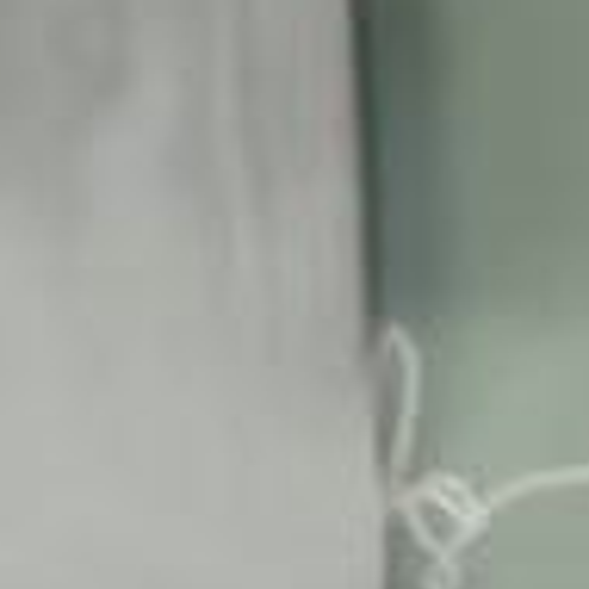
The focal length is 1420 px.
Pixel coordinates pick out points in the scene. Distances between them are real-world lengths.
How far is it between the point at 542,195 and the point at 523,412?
0.109 feet

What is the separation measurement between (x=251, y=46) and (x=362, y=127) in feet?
0.07

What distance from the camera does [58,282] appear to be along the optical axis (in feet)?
0.79

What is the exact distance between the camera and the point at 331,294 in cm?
21.9

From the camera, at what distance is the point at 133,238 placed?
23.1 centimetres

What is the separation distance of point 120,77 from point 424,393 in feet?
0.22

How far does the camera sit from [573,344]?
20.6 cm

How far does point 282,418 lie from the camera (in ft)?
0.76

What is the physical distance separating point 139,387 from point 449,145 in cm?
7.0

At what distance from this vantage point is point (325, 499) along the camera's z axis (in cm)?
23.3

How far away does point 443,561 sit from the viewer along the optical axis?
0.23 meters

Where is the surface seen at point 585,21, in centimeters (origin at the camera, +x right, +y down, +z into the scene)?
(3.7, -3.4, 19.0)

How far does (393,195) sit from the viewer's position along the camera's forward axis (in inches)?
8.27

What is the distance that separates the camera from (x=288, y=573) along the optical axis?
24.2 centimetres

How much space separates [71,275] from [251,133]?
44 mm

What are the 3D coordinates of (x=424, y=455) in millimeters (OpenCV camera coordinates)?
(20, 25, 223)

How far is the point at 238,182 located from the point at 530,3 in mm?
51

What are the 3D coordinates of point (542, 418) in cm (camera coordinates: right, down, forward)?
(3.7, 1.8, 21.2)
